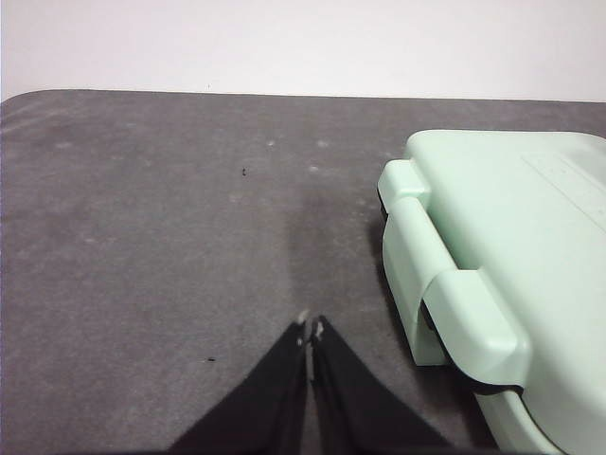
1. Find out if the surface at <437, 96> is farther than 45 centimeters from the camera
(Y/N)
Y
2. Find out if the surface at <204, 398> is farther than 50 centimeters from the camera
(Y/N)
N
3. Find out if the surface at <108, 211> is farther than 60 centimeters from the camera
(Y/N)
N
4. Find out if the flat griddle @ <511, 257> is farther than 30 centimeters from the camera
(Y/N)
N
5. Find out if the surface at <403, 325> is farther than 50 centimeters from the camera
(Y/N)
N
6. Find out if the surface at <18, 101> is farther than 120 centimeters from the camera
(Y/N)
N
